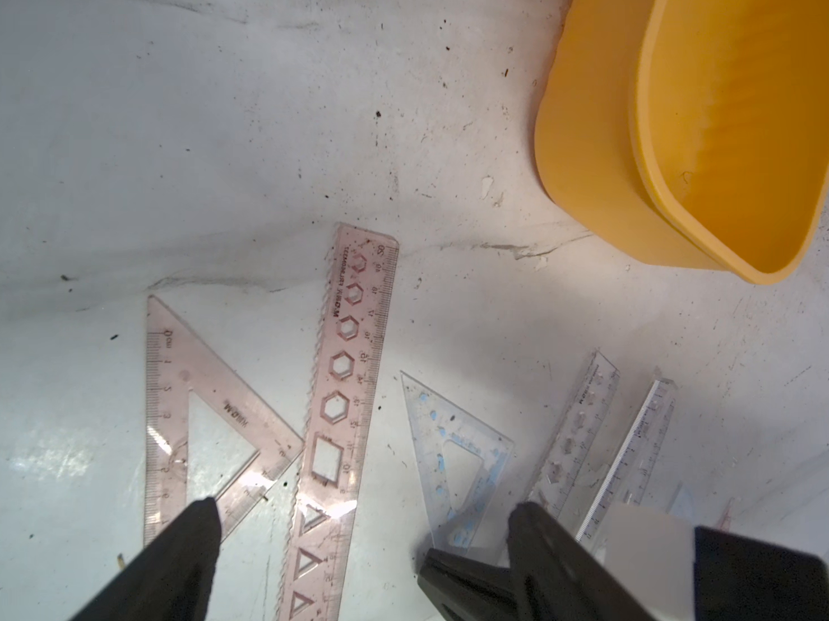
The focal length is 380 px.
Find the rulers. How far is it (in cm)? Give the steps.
Pixel: (345, 386)
Edges: (305, 436), (367, 446)
Span in pixels = √((367 - 305)² + (446 - 436)²) = 63 px
Real span ≈ 3.0 cm
Distance = focal length · real span / span in pixels = 380 · 3.0 / 63 = 18.1 cm
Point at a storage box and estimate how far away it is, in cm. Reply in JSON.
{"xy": [586, 152], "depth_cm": 17.0}
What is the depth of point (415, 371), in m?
0.189
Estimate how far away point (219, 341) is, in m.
0.151
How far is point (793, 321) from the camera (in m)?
0.346
